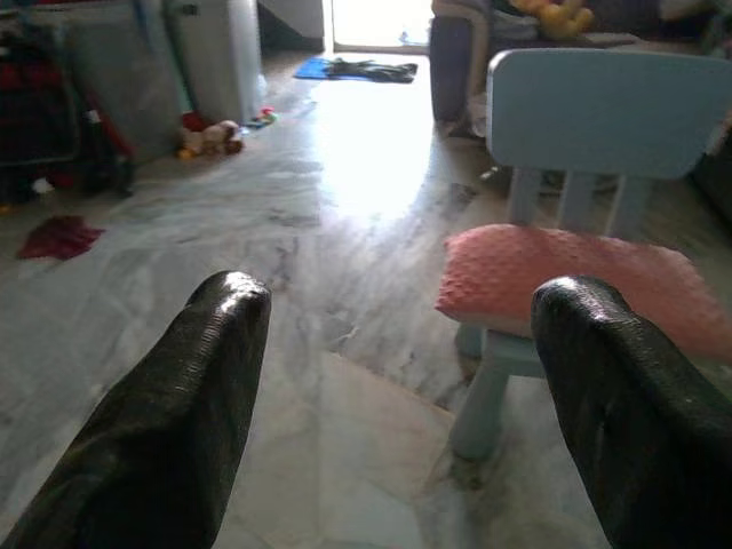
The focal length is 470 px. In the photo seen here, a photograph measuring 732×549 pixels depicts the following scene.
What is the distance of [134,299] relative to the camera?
1.204 m

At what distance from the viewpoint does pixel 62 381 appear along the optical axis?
3.282 ft

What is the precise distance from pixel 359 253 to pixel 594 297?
1.266m

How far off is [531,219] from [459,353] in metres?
0.369

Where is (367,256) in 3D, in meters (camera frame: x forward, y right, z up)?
(1.342, -0.012, 0.047)

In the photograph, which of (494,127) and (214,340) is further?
(494,127)

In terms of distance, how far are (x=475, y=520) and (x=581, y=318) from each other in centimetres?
84.4

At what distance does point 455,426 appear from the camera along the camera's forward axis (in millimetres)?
874

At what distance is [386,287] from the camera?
1.241m

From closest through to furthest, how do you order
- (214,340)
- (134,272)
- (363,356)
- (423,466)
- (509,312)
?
1. (214,340)
2. (509,312)
3. (423,466)
4. (363,356)
5. (134,272)

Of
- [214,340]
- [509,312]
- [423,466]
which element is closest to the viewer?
[214,340]

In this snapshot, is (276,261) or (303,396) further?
(276,261)

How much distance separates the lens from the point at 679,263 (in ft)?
2.537

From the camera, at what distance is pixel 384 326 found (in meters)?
1.130

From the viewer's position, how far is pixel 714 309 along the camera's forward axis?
27.09 inches

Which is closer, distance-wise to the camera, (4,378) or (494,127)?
(494,127)

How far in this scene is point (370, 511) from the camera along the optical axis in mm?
807

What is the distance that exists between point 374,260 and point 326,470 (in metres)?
0.624

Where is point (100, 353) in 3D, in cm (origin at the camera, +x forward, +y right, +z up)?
(106.0, -62.1, -18.5)

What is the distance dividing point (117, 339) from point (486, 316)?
2.877 ft

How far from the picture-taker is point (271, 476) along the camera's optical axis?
848mm

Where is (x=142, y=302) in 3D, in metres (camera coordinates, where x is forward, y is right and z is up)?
(1.193, -0.589, -0.076)

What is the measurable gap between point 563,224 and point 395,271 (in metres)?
0.536
